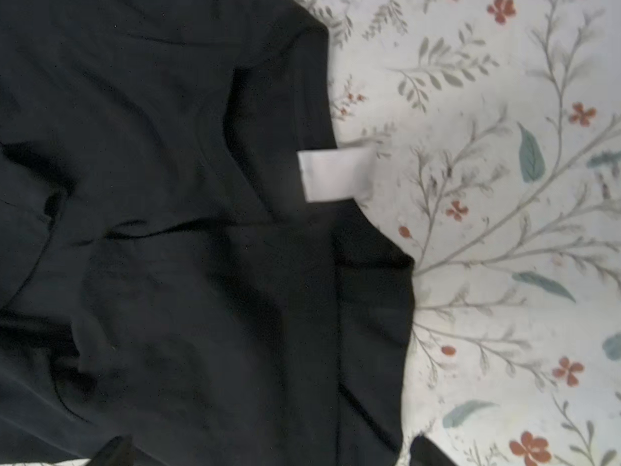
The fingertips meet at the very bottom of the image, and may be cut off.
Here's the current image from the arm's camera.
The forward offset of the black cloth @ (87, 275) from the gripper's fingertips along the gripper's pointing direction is 0.149 m.
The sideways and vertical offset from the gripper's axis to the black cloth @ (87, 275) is 0.129 m left and 0.026 m down.
